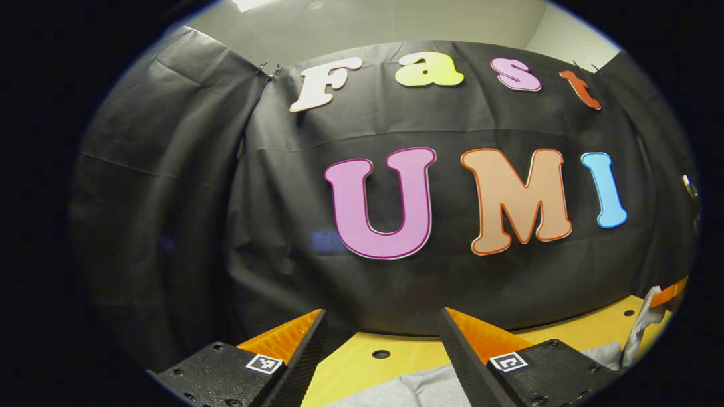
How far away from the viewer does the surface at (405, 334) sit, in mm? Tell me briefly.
Relative to the camera, the surface at (405, 334) sits at a depth of 518 millimetres.
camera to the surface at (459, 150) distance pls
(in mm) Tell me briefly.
From the lens, the surface at (459, 150) is about 507 millimetres away.
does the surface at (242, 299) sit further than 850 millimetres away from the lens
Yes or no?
No.
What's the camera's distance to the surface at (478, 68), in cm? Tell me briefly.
The range from the camera to the surface at (478, 68) is 52.9 centimetres.
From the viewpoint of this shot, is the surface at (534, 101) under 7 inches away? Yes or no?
No.
